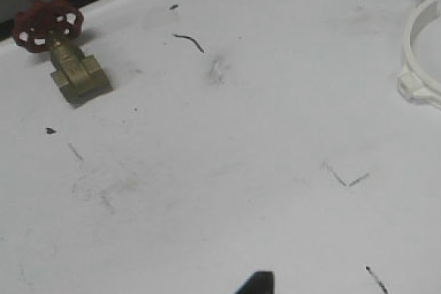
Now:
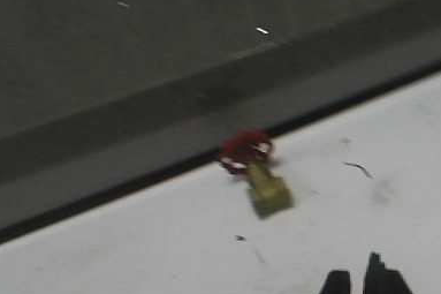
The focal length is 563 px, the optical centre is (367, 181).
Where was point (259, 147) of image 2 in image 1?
[66, 17]
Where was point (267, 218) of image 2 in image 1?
[81, 105]
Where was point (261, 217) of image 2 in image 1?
[74, 104]
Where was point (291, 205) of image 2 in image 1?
[110, 89]
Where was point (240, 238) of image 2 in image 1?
[49, 130]
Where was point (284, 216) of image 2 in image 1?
[102, 101]
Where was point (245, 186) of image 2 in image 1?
[51, 67]
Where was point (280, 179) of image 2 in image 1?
[93, 58]
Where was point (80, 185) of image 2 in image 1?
out of view
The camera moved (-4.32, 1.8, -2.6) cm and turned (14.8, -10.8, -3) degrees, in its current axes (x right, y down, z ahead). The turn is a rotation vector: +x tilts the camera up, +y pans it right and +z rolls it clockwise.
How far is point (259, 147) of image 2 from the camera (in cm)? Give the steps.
Same point in image 1: (66, 17)
Lens distortion: small
Corrected for the turn = (66, 17) rotated by (-14.8, 10.8, 3) degrees = (205, 162)
Shift in x = 205 - 259 = -54 px
Pixels from centre = 205 - 367 = -162 px
Depth = (focal length * move right - pixels from centre * move ahead) / shift = (563 * (-4.32) - (-162) * (-2.6)) / (-54) = (-2432.16 - 421.2) / (-54) = -2853.36 / (-54) = 52.8 cm
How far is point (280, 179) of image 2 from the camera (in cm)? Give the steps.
Same point in image 1: (93, 58)
Lens distortion: small
Corrected for the turn = (93, 58) rotated by (-14.8, 10.8, 3) degrees = (222, 199)
Shift in x = 222 - 280 = -58 px
Pixels from centre = 222 - 367 = -145 px
Depth = (focal length * move right - pixels from centre * move ahead) / shift = (563 * (-4.32) - (-145) * (-2.6)) / (-58) = (-2432.16 - 377) / (-58) = -2809.16 / (-58) = 48.4 cm
